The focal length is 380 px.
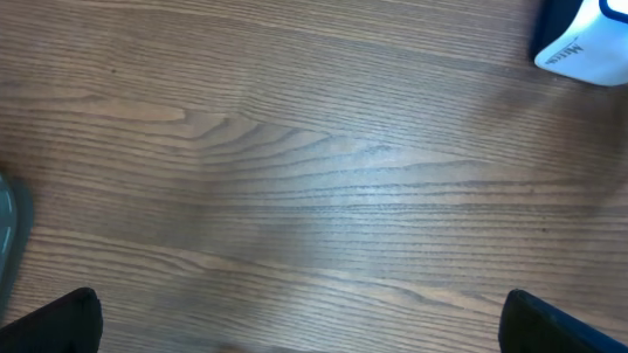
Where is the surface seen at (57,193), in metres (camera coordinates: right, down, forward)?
(-0.226, 0.015, 0.322)

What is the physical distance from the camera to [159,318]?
1.065 ft

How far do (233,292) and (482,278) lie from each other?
0.226 m

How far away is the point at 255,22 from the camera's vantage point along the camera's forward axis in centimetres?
34.7

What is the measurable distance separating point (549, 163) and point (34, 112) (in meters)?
0.473

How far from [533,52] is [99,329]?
0.413 m

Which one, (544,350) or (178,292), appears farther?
(178,292)

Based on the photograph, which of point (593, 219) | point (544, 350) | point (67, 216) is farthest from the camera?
point (593, 219)

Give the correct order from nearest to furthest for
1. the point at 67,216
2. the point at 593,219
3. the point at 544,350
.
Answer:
1. the point at 544,350
2. the point at 67,216
3. the point at 593,219

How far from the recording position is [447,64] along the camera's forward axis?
36.1 centimetres

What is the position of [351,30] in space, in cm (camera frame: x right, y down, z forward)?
(3.4, -13.6, 35.5)

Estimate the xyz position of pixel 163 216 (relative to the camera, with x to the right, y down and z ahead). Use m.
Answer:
(-0.134, 0.036, 0.330)

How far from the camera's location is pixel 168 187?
33.1 centimetres

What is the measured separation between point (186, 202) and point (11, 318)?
0.180 meters

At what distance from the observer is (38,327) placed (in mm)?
70

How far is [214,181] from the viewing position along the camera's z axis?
335mm

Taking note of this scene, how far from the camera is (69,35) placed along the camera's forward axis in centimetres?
33.1

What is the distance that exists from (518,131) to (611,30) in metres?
0.101

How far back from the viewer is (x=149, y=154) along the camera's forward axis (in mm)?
331

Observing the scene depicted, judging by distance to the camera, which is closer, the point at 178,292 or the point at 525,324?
the point at 525,324

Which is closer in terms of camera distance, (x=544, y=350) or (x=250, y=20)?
(x=544, y=350)

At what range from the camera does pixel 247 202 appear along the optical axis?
337 mm

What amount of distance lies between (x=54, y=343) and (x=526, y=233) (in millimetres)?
379
